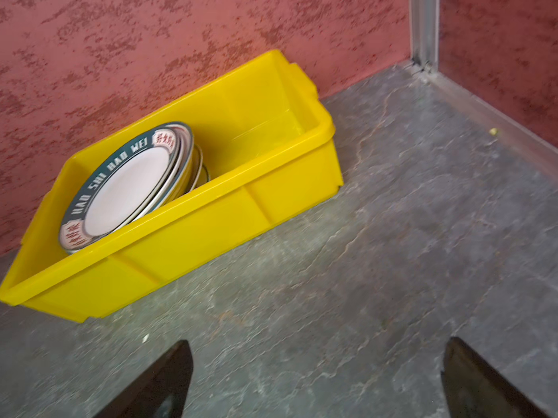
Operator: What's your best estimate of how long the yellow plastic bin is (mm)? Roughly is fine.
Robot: 356
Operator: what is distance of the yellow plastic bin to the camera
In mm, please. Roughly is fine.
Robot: 456
